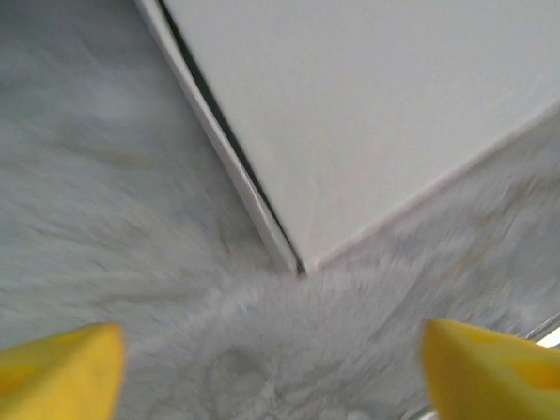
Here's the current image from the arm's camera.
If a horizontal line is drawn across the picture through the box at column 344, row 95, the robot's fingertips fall below it.
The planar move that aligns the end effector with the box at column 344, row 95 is 34 millimetres right and 44 millimetres up.
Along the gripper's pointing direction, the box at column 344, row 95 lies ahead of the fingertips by 105 millimetres.
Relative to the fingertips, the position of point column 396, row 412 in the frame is lower.
